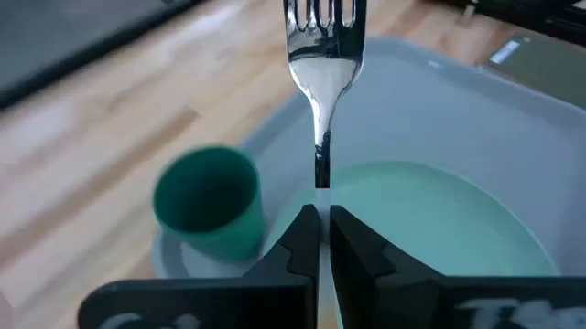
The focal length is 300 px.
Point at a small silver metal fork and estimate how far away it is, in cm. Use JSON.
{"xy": [320, 55], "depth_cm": 9.7}
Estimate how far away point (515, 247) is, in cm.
27.0
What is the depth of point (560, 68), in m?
0.442
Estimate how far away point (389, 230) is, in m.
0.302
